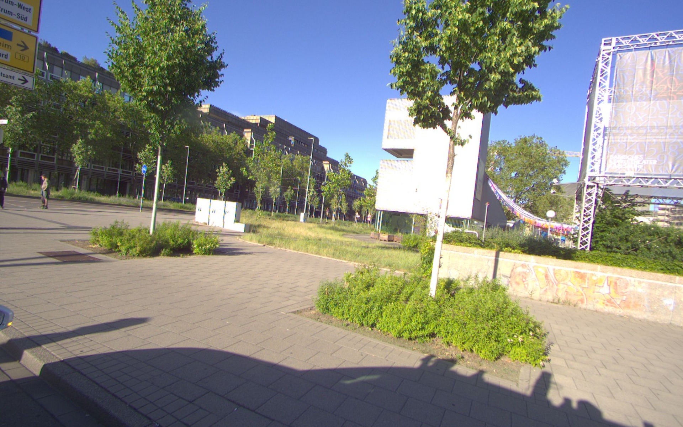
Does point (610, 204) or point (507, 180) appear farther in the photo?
point (507, 180)

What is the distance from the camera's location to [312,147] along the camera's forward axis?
3578 centimetres

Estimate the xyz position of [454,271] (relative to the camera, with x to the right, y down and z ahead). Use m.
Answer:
(2.79, 1.16, 8.77)

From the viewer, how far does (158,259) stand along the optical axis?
7539 mm

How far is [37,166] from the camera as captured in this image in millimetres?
53845

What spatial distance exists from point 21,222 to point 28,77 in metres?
4.81

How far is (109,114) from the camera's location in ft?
170

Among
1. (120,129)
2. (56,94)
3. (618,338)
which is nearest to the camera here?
(618,338)

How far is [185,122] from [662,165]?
49.8 ft

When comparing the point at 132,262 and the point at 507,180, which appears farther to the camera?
the point at 507,180

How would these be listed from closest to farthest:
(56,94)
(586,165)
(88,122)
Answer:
(586,165) < (56,94) < (88,122)

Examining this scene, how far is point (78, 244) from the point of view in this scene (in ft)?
27.9

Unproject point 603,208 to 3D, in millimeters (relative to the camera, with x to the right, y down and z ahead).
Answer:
(10908, -586, 14718)

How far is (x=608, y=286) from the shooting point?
726cm

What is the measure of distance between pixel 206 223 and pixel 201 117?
1158 cm

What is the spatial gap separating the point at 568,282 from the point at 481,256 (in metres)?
1.84

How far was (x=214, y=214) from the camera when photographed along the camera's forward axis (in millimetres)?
19564

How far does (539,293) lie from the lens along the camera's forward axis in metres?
7.85

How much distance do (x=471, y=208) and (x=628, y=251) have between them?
18895 mm

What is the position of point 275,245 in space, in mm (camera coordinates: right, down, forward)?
(-2286, 739, 11967)

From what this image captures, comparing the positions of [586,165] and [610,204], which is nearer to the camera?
[610,204]

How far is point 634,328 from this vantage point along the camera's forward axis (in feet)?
20.5

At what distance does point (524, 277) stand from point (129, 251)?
8.76 meters
